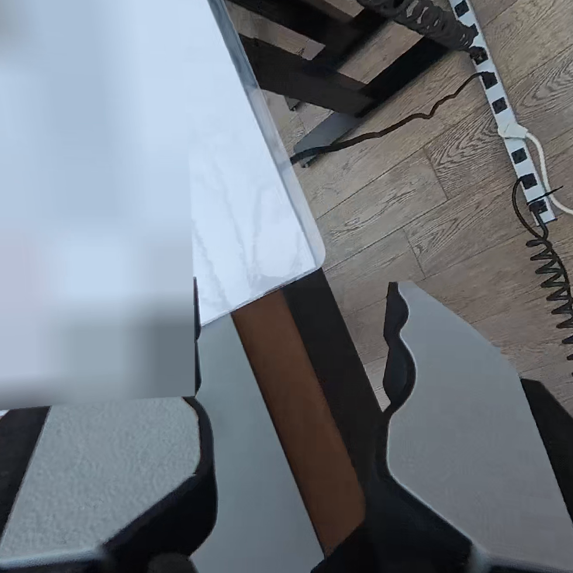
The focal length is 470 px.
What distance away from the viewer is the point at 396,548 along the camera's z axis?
7.1 cm

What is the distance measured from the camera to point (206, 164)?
170 millimetres

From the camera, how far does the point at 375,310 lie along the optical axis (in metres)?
1.471

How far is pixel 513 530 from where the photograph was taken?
0.206 ft

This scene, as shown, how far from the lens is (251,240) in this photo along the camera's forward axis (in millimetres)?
163

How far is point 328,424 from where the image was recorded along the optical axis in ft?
0.578

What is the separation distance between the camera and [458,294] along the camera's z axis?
4.251 ft

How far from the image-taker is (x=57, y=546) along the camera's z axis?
6.0 centimetres
